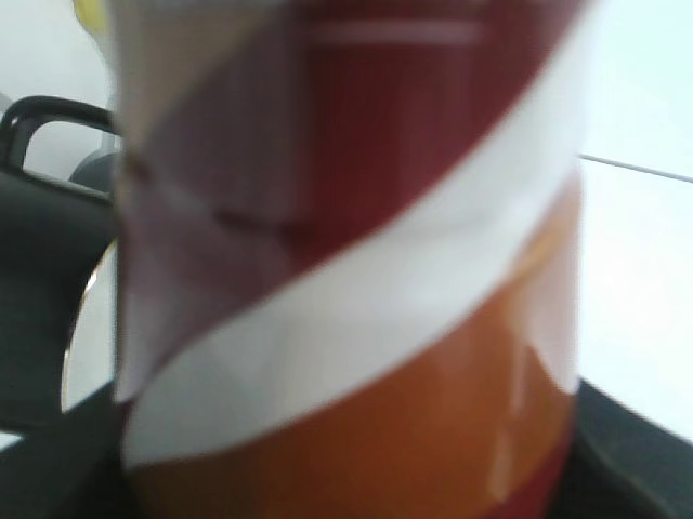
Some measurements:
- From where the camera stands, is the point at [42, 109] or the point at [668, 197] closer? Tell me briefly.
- the point at [42, 109]
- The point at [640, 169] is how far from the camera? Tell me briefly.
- Close to 397 mm.
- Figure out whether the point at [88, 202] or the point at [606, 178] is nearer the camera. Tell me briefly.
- Closer: the point at [88, 202]
